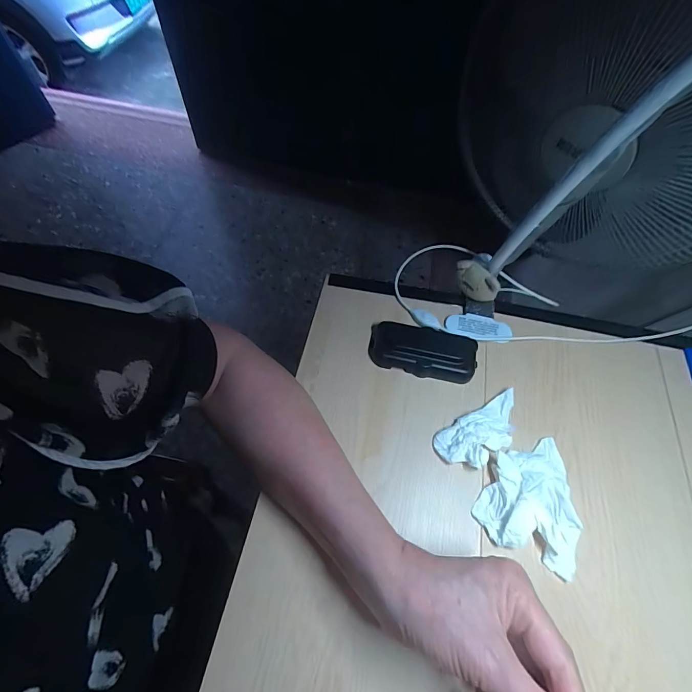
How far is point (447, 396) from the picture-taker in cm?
37.0

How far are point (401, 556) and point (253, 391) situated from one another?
0.160 meters

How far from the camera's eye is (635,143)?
1.376ft

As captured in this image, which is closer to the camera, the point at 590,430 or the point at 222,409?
the point at 222,409

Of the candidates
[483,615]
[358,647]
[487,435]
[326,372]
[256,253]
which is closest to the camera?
[483,615]

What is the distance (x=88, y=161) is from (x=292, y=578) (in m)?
1.841

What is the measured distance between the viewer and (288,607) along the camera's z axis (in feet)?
0.933

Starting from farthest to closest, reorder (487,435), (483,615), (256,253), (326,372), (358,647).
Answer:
(256,253)
(326,372)
(487,435)
(358,647)
(483,615)

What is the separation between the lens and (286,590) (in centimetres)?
29.0

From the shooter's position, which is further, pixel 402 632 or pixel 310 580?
pixel 310 580

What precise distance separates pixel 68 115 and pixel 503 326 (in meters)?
2.130

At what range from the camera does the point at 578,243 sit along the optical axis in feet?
1.999

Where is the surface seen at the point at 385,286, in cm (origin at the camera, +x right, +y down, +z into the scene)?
(4.8, -7.1, 43.3)

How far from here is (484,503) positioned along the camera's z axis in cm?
32.1

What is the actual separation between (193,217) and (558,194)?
140.4 centimetres

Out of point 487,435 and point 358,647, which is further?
point 487,435

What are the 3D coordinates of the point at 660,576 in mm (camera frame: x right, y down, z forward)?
(261, 192, 301)

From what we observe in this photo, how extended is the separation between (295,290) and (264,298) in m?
0.117

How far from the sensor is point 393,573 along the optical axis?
22.8cm

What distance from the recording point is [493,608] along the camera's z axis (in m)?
0.216

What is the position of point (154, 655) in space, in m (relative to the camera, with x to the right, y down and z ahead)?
(-0.192, 0.310, 0.362)

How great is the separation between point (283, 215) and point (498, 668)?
1494 mm

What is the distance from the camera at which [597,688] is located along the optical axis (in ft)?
0.870
